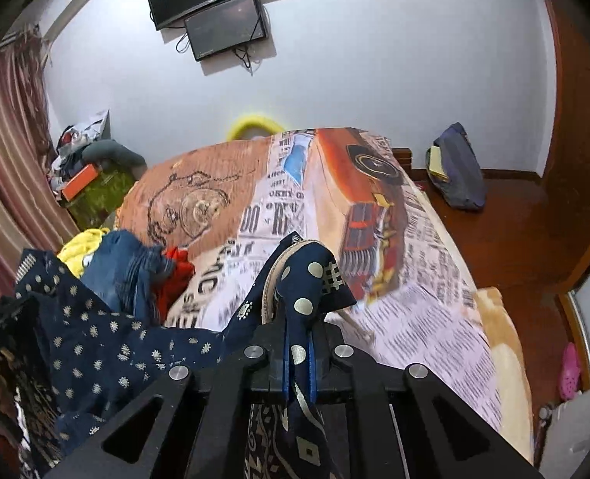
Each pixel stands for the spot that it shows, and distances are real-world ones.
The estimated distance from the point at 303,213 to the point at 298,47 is 40.5 inches.
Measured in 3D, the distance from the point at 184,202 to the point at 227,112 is 36.0 inches.
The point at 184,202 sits 20.9 inches from the camera.
